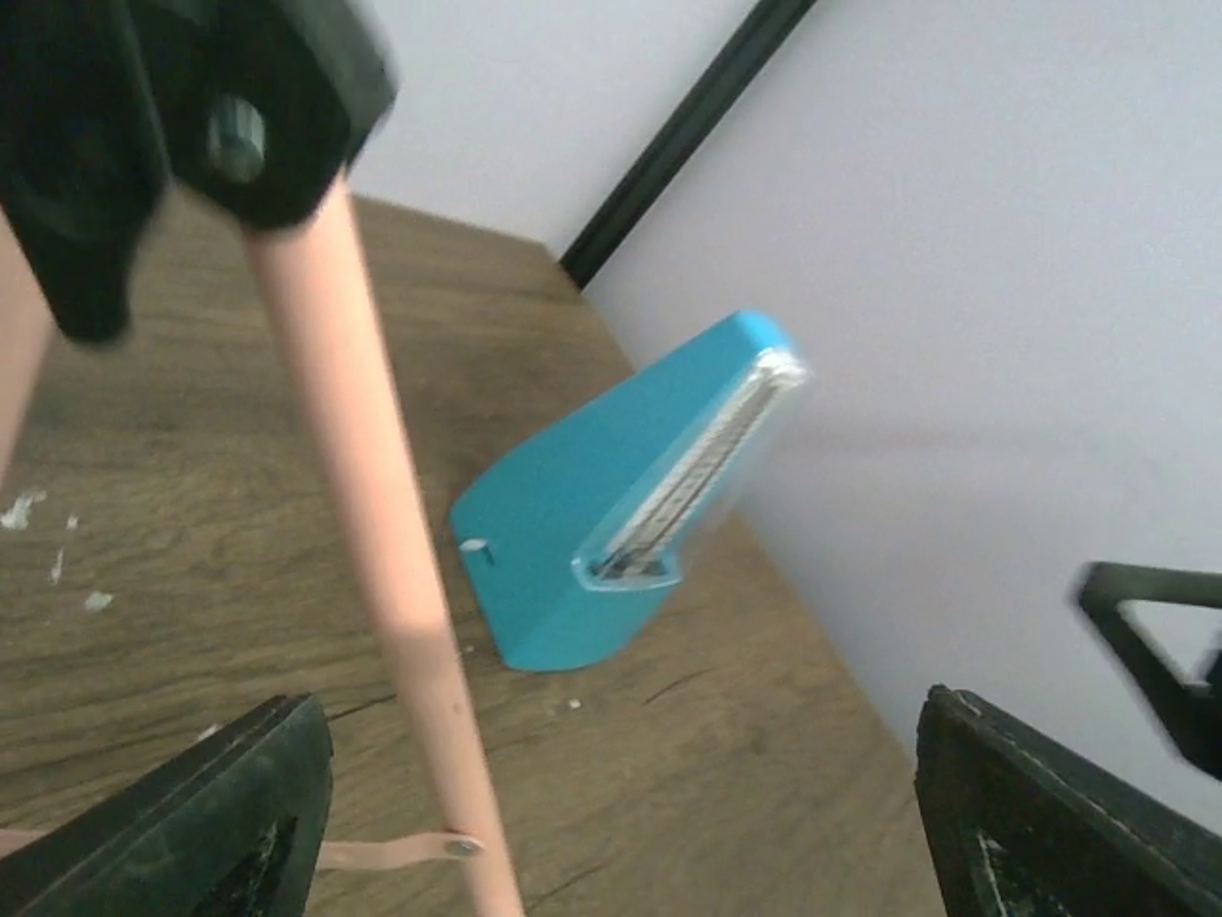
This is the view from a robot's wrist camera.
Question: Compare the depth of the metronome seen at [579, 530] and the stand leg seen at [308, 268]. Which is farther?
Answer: metronome

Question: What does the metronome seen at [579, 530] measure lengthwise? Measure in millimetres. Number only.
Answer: 180

